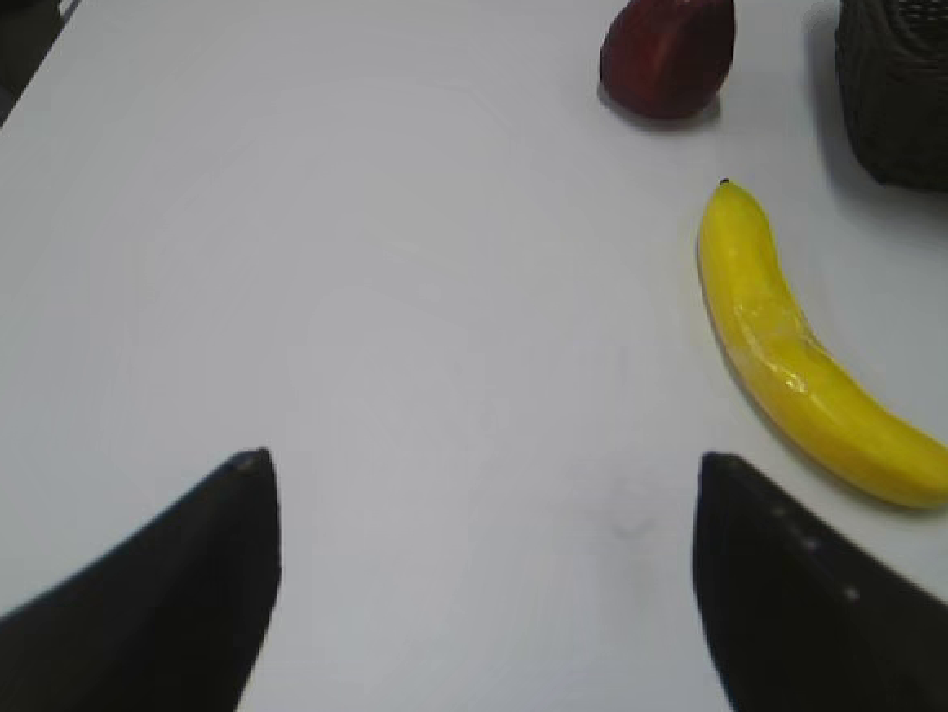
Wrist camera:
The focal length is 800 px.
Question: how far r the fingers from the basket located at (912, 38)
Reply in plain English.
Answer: Distance is 393mm.

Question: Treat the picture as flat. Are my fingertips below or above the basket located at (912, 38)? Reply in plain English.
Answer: The fingertips appear below the basket located at (912, 38) in the picture.

